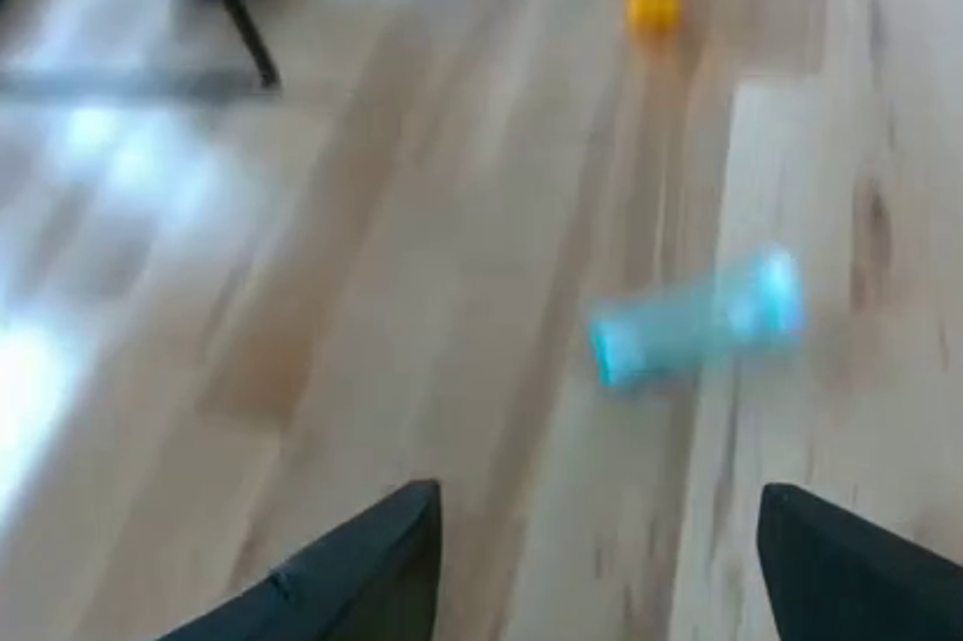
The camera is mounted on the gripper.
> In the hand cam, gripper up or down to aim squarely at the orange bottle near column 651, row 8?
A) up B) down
A
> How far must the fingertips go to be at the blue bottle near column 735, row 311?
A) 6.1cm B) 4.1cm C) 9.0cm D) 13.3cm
D
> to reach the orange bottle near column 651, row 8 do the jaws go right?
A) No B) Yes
B
